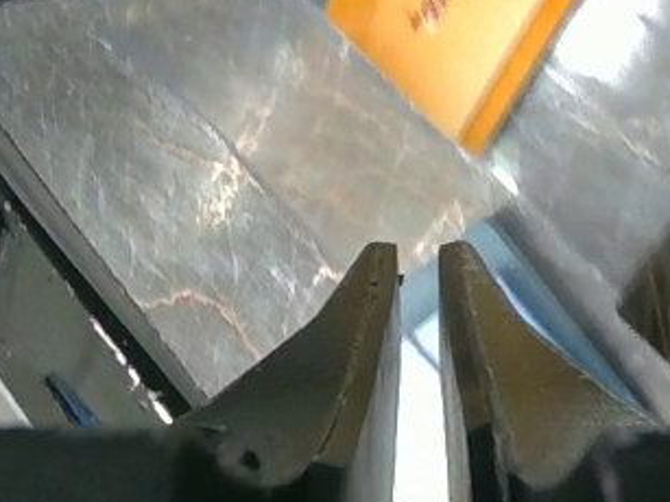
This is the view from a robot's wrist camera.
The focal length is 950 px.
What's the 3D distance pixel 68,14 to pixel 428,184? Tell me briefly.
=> distance from pixel 68,14 to pixel 428,184 is roughly 17.8 cm
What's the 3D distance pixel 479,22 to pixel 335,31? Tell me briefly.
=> distance from pixel 479,22 to pixel 335,31 is roughly 5.2 cm
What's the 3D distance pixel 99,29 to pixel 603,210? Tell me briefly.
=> distance from pixel 99,29 to pixel 603,210 is roughly 21.3 cm
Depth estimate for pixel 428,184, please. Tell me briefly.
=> The z-distance from the camera to pixel 428,184 is 26.8 cm.
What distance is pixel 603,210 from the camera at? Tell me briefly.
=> The depth of pixel 603,210 is 23.0 cm.
